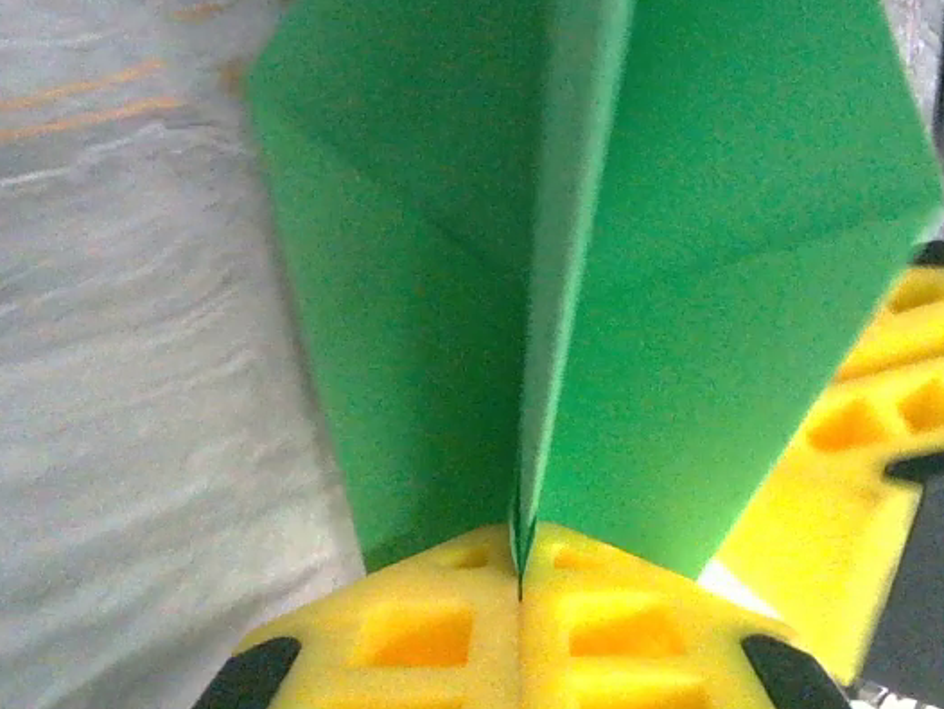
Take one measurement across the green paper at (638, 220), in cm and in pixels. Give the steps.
Real size ≈ 6.9 cm
Edge pixels: (277, 220), (925, 220)
Size in the image = 925 − 277 = 648 px
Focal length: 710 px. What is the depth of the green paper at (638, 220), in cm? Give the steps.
Distance = focal length × real size ÷ size in the image = 710 × 6.9 ÷ 648 = 7.6 cm
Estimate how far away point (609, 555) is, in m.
0.08
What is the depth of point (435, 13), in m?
0.07
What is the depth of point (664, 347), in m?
0.08
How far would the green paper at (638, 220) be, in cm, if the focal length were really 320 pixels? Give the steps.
Distance = focal length × real size ÷ size in the image = 320 × 6.9 ÷ 648 = 3.4 cm
